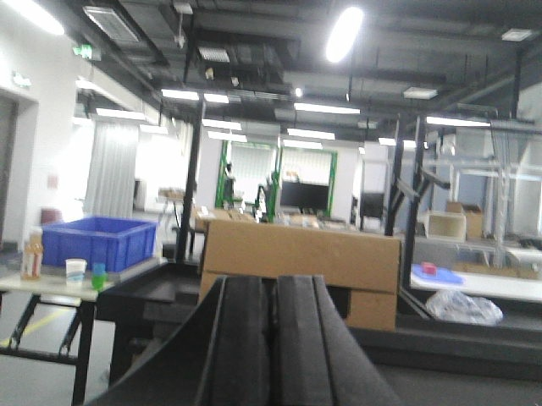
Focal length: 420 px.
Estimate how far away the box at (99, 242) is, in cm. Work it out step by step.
Actual size ≈ 43.9 cm
Endpoints: (42, 237), (152, 248)
Size in the image = sqrt((152 - 42)^2 + (248 - 237)^2) = 111 px
Depth = focal length * actual size / size in the image = 420 * 43.9 / 111 = 166.1 cm
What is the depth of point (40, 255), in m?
1.449
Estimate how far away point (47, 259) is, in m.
1.502
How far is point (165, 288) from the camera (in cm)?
152.7
